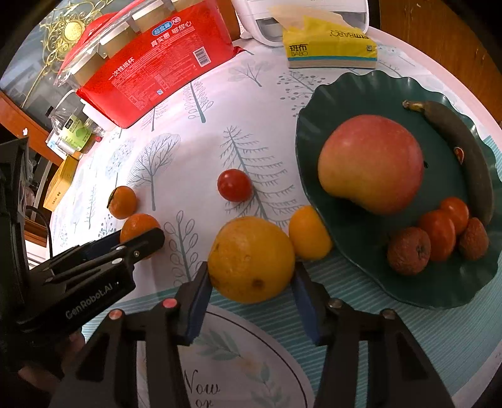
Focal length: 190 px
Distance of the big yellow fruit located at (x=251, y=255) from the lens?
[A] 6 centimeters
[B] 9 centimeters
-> [B]
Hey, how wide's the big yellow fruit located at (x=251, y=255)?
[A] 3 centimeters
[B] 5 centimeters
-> [B]
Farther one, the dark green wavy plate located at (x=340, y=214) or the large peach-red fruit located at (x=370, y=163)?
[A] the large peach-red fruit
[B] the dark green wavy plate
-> [B]
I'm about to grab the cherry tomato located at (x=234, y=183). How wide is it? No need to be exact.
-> 3 centimeters.
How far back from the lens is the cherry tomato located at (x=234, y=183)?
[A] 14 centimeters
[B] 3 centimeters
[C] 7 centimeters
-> [A]
